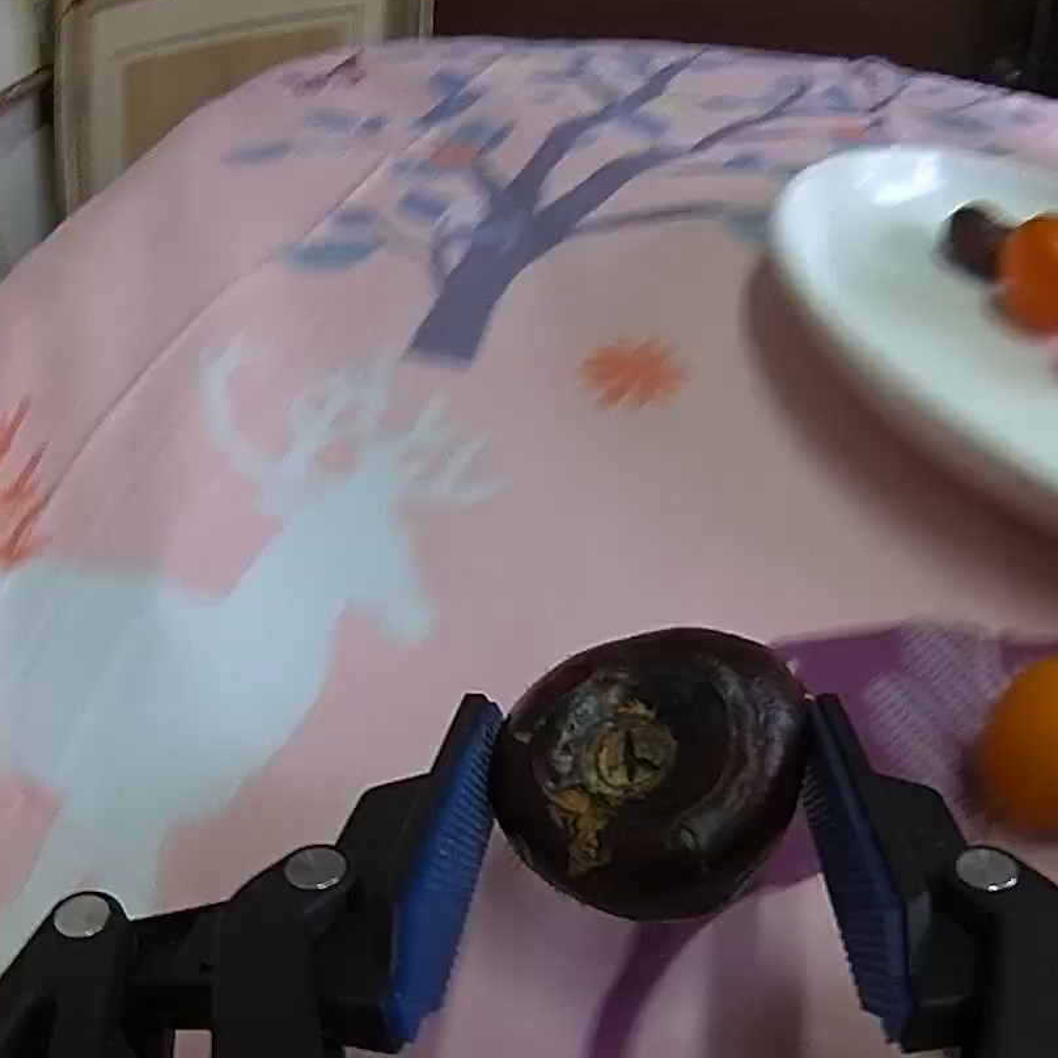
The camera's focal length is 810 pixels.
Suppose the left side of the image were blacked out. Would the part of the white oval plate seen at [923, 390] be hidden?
no
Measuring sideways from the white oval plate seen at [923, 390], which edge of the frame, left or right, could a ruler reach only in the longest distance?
left
